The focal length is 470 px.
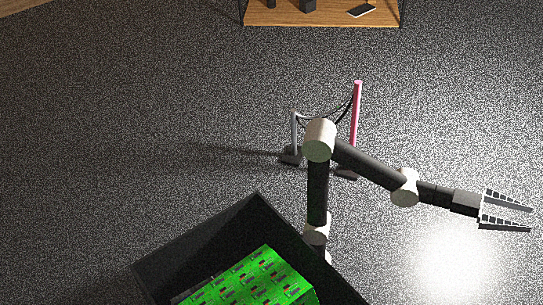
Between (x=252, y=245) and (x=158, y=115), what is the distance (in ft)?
2.56

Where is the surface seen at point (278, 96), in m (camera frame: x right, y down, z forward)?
(0.030, -0.240, 2.010)

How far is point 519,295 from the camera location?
4.307 feet

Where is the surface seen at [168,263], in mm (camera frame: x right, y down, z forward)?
(-280, 302, 1269)

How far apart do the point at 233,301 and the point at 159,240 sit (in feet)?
1.69

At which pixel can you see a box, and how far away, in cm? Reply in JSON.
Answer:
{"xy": [250, 303], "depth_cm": 105.0}

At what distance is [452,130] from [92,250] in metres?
1.36

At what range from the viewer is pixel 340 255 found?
143.3cm

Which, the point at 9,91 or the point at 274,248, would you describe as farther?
the point at 9,91

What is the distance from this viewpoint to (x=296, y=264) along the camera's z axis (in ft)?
4.39

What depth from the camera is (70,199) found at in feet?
5.41

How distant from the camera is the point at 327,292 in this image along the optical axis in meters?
1.24

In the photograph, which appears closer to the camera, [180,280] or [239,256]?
[180,280]

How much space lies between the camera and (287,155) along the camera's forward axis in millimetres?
1732

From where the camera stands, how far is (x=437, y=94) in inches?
77.48

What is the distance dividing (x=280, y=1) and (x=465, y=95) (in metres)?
1.16

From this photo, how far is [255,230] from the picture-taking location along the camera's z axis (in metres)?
1.44
